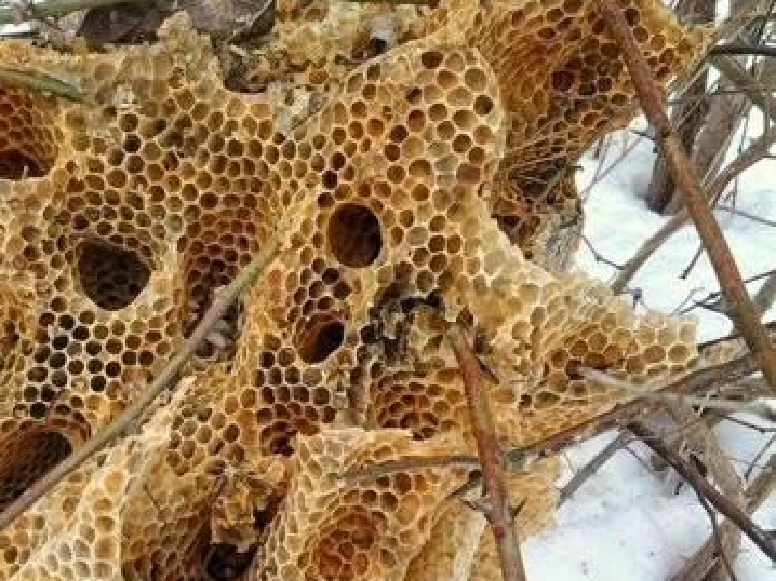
[request] Let me know the depth of the thin twig seen at [567, 433].
(A) 43.2 centimetres
(B) 30.1 centimetres
(C) 61.8 centimetres
(D) 88.5 centimetres
[reply] A
[request] Length of the straight line joining the thin twig seen at [567, 433] and the dried leaf seen at [197, 9]?
(A) 14.9 centimetres
(B) 29.8 centimetres
[reply] A
[request] What's the camera depth reading for the dried leaf seen at [197, 9]?
(A) 47.8 centimetres
(B) 30.1 centimetres
[reply] A
[request] Give me the range from the camera to the spot at [301, 357].
(A) 45.5 centimetres
(B) 90.4 centimetres
[reply] A
[request] What is the depth value of the spot at [383, 545]?
(A) 44.2 centimetres
(B) 25.3 centimetres
[reply] A
[request] what is distance of the spot at [344, 119] to the camera
(A) 71.6 centimetres
(B) 44.3 centimetres
[reply] B
[request] Give the depth of the spot at [132, 100] relative to the camera.
(A) 79.5 centimetres
(B) 45.7 centimetres
(C) 138.2 centimetres
(D) 26.3 centimetres
[reply] B
